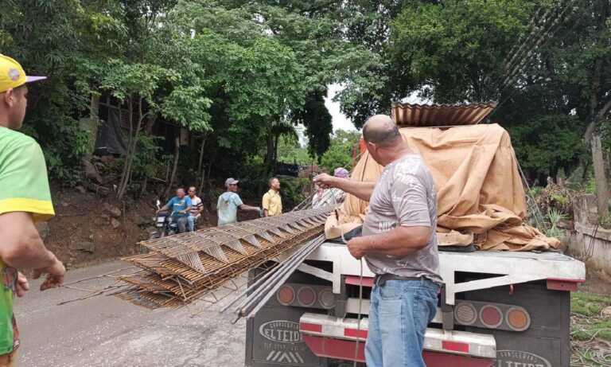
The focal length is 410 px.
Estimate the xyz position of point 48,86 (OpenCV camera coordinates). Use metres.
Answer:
(-5.08, -1.92, 8.02)

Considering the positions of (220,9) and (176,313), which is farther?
(220,9)

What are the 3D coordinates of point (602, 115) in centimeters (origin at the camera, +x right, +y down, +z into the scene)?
(1310, -298, 1786)

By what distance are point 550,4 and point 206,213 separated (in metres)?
14.3

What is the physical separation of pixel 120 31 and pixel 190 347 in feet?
21.8

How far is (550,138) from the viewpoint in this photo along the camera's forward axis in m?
17.2

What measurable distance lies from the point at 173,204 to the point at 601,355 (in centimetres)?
760

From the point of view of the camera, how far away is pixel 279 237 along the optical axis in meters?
3.54

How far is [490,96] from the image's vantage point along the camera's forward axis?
56.0 ft

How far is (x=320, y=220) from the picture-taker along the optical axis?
451cm

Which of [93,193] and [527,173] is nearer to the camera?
[93,193]

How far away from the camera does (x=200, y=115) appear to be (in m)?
9.96

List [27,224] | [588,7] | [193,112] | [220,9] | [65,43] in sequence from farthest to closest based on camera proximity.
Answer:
[588,7] → [220,9] → [193,112] → [65,43] → [27,224]

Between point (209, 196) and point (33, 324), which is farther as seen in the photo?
point (209, 196)

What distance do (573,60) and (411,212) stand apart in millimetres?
19227

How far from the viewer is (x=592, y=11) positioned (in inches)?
699

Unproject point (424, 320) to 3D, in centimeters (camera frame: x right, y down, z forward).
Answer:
(61, 70, 208)

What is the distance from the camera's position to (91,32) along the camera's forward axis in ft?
24.8

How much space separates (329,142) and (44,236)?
1509 cm

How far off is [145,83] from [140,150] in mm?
3576

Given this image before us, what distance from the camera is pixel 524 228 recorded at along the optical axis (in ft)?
10.2

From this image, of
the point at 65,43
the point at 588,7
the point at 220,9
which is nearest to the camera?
the point at 65,43

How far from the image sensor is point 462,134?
3.51 meters
